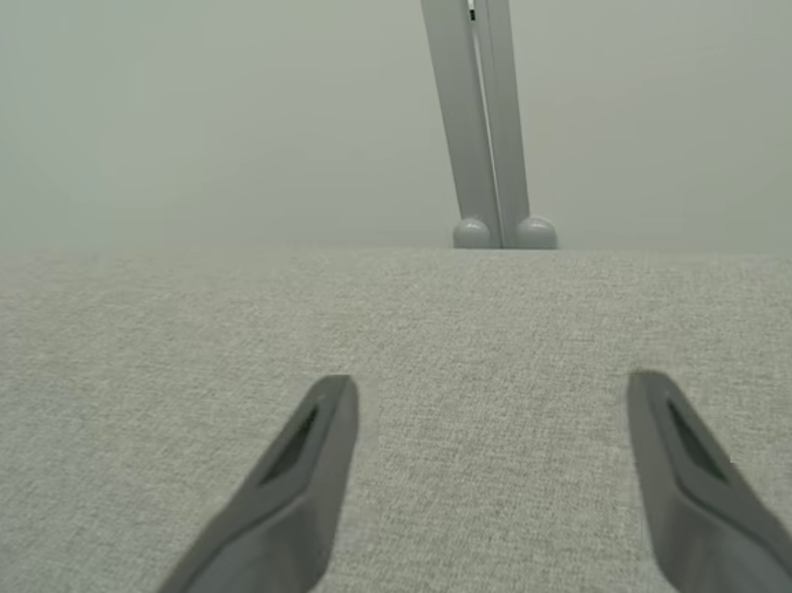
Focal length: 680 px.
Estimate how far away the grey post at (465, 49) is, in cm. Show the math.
Real size ≈ 7.4 cm
Endpoints: (429, 55), (512, 42)
Size in pixels = √((512 − 429)² + (55 − 42)²) = 84 px
Distance = focal length × real size / size in pixels = 680 × 7.4 / 84 = 59.9 cm
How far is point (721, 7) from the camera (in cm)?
50.7
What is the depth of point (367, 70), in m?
0.626
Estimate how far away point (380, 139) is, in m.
0.663
